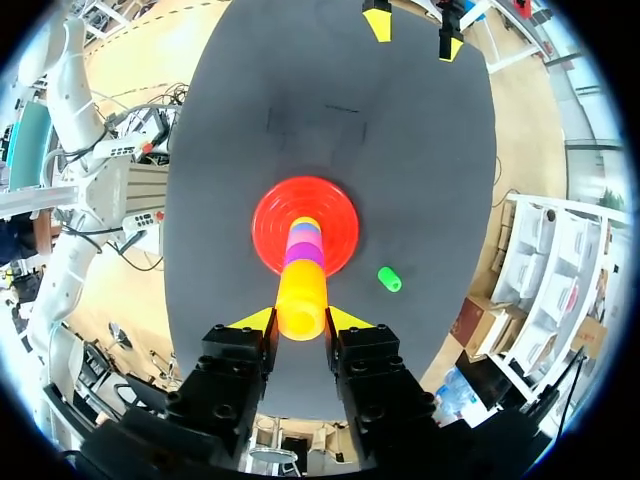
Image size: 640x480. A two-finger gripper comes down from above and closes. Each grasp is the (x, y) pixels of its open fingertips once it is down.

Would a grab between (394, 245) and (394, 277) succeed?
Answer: No

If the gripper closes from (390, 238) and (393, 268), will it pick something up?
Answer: No

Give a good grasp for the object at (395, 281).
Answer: [[378, 286], [398, 268]]

